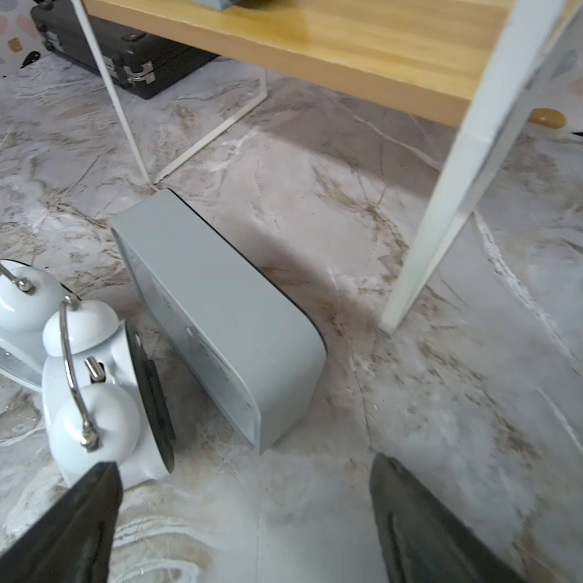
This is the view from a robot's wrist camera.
Query: Q: in the gripper's frame, how should the end effector translate to align with the white frame post at (520, 61)? Answer in a sentence.
Result: For the TCP to aim directly at the white frame post at (520, 61), the required in-plane correction is 3.3 inches to the right and 4.0 inches up.
Query: What's the depth of the white frame post at (520, 61) in this frame? Answer in a sentence.
Result: The white frame post at (520, 61) sits 4.0 inches from the camera.
